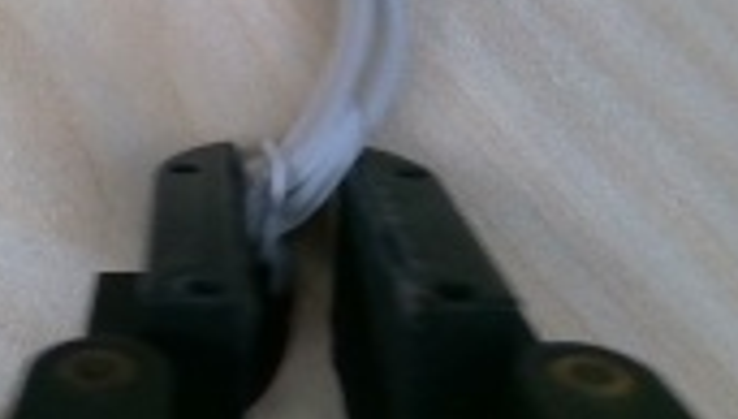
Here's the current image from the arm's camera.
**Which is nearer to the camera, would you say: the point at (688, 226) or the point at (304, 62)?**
the point at (304, 62)

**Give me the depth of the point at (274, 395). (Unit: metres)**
0.112 m

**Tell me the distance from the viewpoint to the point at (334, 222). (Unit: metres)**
0.098 m

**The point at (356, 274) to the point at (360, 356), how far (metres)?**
0.007 m

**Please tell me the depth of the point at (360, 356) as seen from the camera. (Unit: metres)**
0.086 m

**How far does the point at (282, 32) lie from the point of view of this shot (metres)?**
0.109 m

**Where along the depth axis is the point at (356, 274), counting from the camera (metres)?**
0.087 m

